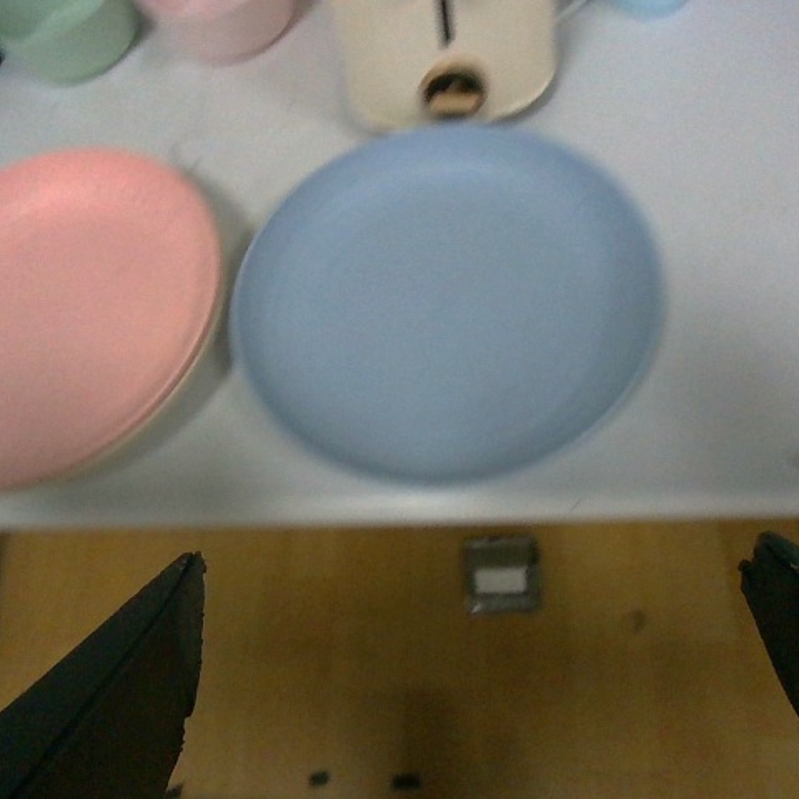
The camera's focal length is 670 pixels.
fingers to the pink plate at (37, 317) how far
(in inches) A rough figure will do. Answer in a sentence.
The pink plate at (37, 317) lies roughly 15 inches from the fingertips.
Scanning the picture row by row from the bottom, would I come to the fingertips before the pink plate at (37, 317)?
Yes.
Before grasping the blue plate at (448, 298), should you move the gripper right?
Yes
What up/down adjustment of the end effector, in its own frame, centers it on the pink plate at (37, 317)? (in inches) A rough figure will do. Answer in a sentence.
The up/down offset of the pink plate at (37, 317) from the tool axis, in the gripper's frame, is 3 inches down.
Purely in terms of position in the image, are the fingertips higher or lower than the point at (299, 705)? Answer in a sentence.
In the image, the fingertips appear higher than the point at (299, 705).
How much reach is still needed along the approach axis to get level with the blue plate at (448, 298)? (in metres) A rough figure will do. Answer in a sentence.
The forward offset of the blue plate at (448, 298) from the gripper's fingertips along the gripper's pointing direction is 0.27 metres.
